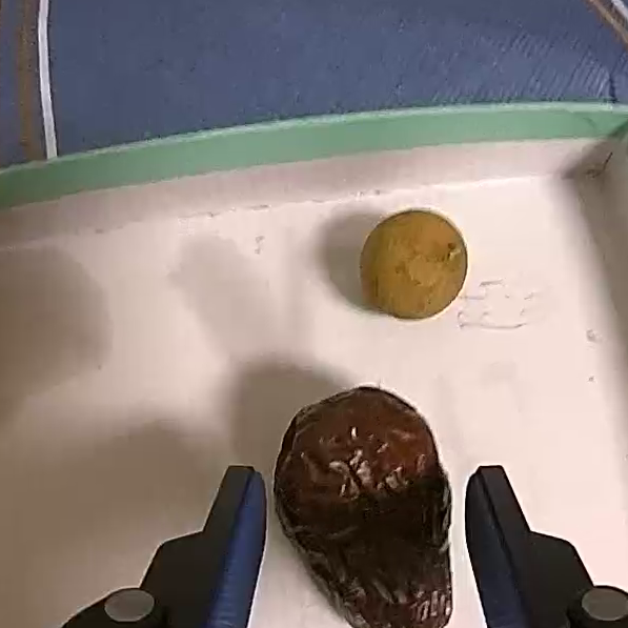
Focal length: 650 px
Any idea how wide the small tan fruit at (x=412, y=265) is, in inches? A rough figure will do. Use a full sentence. The real-world width of the small tan fruit at (x=412, y=265) is close to 1 in.
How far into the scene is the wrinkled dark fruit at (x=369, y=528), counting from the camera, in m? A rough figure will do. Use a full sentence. The estimated depth of the wrinkled dark fruit at (x=369, y=528) from the camera is 0.12 m.
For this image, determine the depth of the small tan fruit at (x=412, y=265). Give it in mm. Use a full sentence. The camera sees the small tan fruit at (x=412, y=265) at a depth of 144 mm.
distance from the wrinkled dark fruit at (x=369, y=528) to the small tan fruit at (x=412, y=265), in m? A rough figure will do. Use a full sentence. Going straight from the wrinkled dark fruit at (x=369, y=528) to the small tan fruit at (x=412, y=265) covers 0.06 m.
